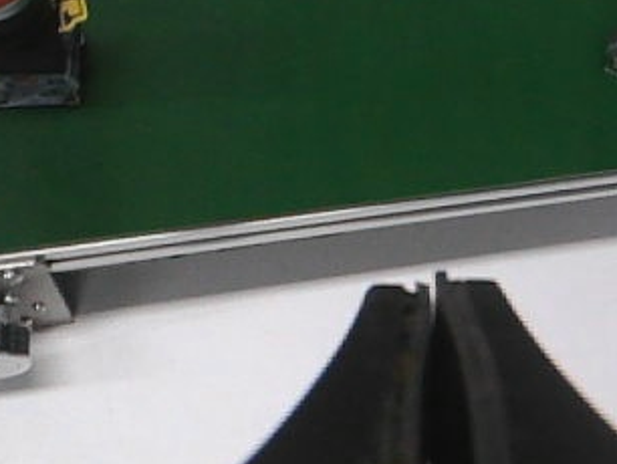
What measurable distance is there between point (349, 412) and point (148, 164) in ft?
0.96

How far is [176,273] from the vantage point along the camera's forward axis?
0.43 metres

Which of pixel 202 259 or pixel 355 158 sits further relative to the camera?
pixel 202 259

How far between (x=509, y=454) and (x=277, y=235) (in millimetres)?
302

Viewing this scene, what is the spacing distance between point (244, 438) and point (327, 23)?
16.7cm

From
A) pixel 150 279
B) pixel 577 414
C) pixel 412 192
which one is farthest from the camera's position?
pixel 150 279

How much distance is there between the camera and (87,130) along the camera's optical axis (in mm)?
379

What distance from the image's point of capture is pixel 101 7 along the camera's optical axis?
0.40m

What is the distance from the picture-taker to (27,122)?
0.38m

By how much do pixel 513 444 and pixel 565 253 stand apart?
0.37m

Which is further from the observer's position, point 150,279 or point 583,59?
point 150,279

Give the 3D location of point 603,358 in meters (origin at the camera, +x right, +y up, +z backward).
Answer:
(0.125, -0.054, -0.416)

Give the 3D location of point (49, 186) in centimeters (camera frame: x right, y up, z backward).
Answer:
(-9.2, 1.7, -37.0)

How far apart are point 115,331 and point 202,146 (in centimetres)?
9.3

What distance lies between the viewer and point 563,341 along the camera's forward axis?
1.374 feet

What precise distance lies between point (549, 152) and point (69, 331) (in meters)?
0.21

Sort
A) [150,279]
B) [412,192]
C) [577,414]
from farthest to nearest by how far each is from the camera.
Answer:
[150,279] → [412,192] → [577,414]

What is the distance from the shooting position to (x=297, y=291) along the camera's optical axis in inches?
16.86

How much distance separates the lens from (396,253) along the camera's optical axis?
1.425ft

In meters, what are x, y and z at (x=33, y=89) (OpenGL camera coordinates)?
(-0.098, 0.052, -0.368)

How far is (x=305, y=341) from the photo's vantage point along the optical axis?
1.377ft

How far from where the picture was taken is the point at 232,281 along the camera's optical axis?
430 millimetres

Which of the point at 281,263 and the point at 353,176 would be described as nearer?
the point at 353,176
